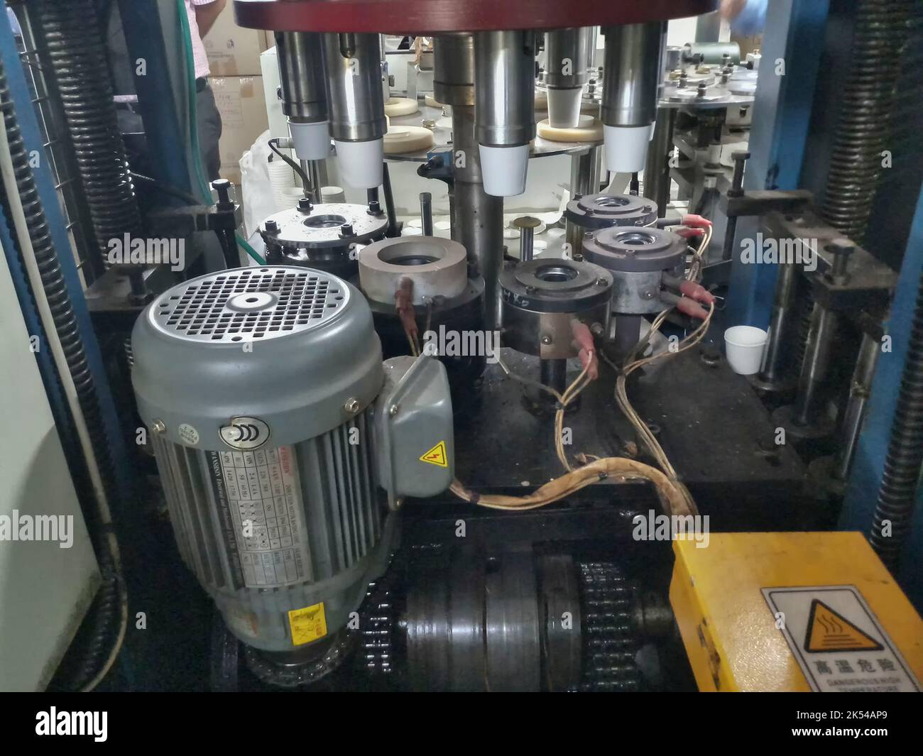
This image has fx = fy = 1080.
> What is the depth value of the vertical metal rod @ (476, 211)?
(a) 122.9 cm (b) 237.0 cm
a
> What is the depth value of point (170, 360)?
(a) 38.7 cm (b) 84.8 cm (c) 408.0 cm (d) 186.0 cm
b
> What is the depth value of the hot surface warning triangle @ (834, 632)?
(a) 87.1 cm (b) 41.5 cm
a
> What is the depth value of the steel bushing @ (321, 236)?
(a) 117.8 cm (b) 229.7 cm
a
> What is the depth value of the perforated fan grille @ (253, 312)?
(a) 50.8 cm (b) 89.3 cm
b
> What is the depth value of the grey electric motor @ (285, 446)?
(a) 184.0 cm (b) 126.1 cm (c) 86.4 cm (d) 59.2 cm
c
